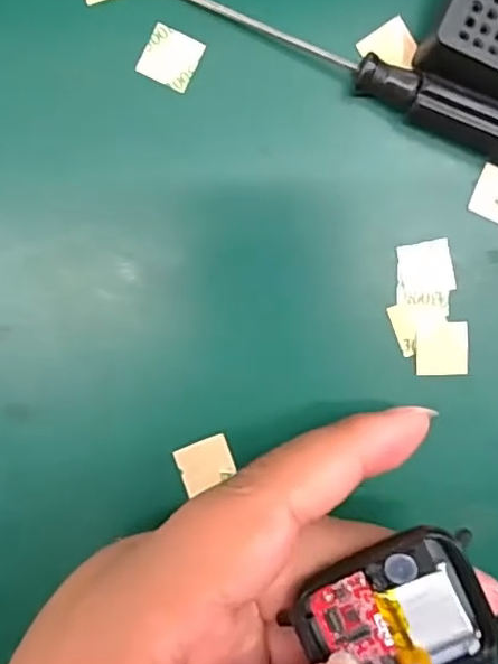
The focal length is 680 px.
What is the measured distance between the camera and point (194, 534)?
0.146 m

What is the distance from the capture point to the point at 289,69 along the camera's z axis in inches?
7.49

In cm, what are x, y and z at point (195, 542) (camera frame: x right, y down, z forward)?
(-1.1, 4.3, 14.5)

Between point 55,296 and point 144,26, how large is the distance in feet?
0.267

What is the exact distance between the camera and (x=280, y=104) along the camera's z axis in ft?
0.630

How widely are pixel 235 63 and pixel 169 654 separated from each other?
14.9 cm

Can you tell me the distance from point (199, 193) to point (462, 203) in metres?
0.077

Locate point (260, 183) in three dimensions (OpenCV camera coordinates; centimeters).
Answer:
(0.3, -4.4, 19.5)

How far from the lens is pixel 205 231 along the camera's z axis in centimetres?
19.5

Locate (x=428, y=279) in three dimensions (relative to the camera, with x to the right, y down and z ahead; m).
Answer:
(0.052, -0.016, 0.196)

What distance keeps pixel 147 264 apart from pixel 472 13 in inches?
4.50

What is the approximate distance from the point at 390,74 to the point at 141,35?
0.071 meters

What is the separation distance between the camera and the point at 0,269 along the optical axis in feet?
0.633

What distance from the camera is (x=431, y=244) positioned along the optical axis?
0.196 metres

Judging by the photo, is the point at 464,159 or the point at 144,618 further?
the point at 464,159

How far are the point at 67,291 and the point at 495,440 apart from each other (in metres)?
0.132

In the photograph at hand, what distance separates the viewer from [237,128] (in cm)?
19.3

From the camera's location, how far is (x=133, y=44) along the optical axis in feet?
0.619

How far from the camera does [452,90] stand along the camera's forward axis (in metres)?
0.181

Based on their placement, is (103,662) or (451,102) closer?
(103,662)

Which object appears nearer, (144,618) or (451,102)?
(144,618)
